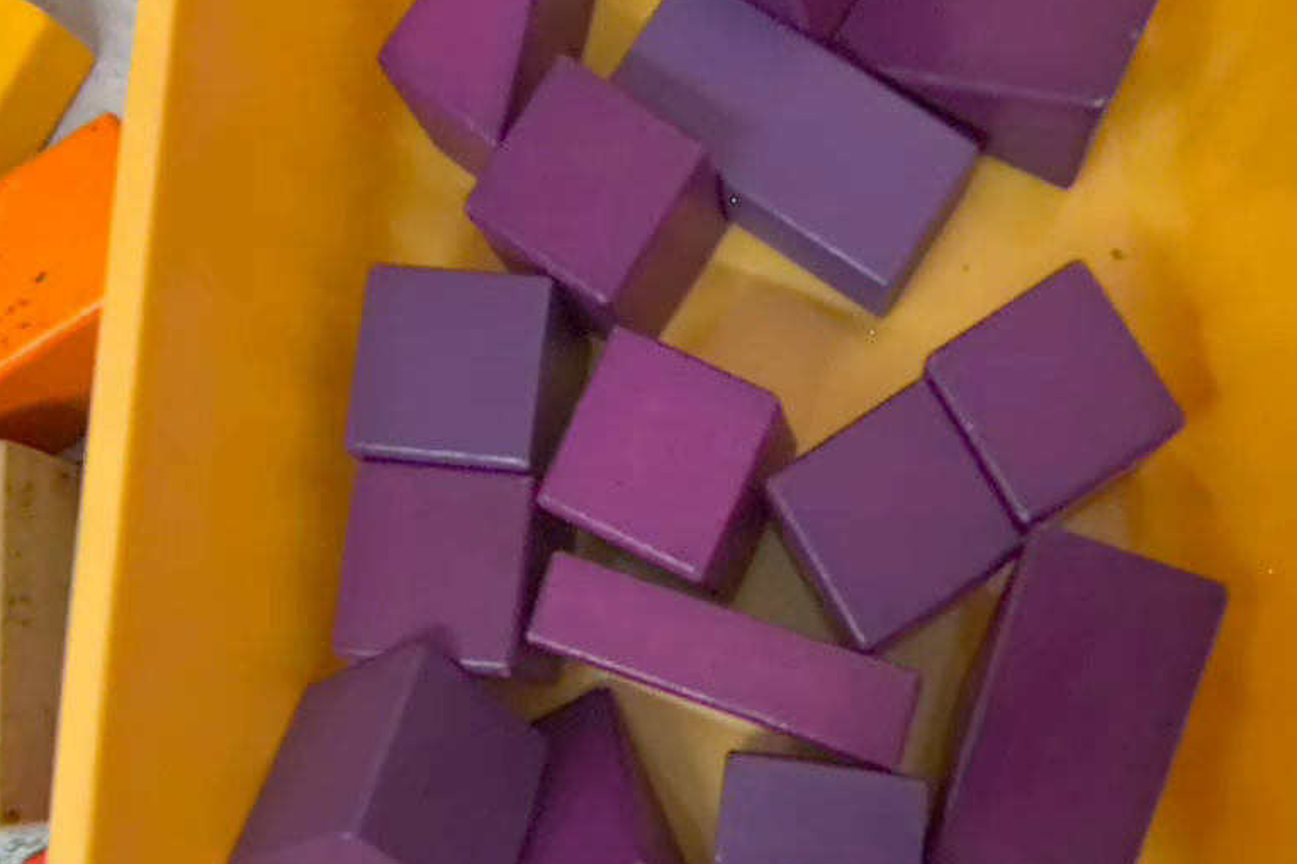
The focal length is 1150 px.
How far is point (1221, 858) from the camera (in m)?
0.172
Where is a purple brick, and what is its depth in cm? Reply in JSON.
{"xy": [997, 24], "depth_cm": 19.2}
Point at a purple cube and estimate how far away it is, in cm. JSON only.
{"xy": [386, 830], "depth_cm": 15.6}
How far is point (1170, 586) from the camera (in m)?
0.164
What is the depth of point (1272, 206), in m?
0.165
